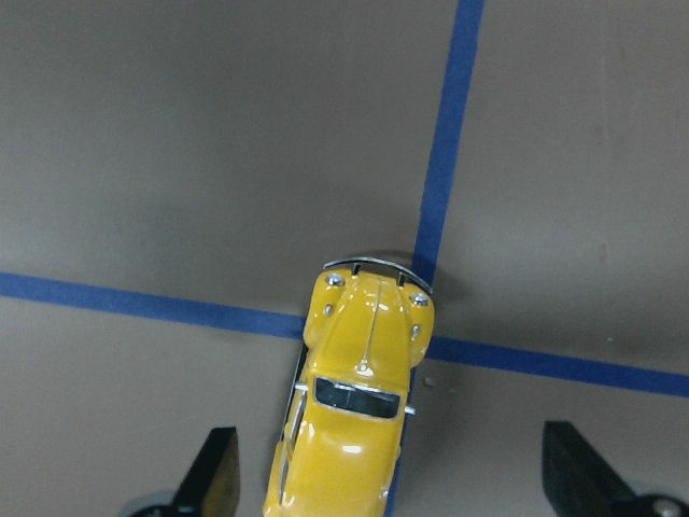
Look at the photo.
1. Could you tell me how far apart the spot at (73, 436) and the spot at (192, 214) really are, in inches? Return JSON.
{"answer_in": 4.2}
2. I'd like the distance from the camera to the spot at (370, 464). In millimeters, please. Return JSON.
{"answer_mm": 166}
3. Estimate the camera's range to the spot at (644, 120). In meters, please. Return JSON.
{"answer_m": 0.192}
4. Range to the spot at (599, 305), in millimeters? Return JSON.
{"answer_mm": 201}
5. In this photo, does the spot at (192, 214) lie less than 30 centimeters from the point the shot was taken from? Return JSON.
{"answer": true}
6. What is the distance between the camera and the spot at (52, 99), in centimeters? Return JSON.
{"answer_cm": 18.9}
